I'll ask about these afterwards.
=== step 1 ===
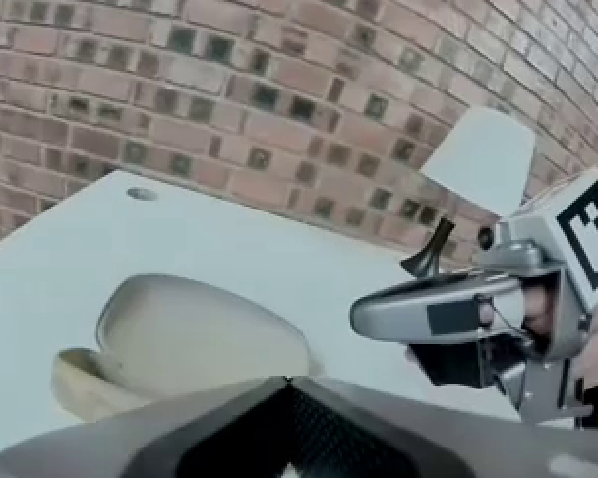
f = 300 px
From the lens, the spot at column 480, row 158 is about nineteen inches away.
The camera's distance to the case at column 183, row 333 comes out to nine inches.
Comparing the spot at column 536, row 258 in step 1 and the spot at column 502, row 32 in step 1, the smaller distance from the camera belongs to the spot at column 536, row 258 in step 1.
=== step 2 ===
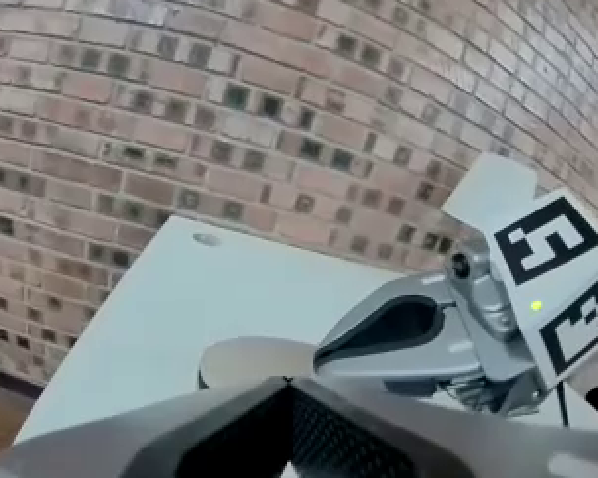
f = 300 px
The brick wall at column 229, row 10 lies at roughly twenty inches from the camera.
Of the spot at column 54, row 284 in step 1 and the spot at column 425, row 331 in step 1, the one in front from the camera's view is the spot at column 425, row 331 in step 1.
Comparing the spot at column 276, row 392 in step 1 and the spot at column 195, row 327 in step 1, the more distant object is the spot at column 195, row 327 in step 1.
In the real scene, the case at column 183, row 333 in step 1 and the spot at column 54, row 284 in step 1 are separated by six inches, point to point.
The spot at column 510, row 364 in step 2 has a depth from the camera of five inches.
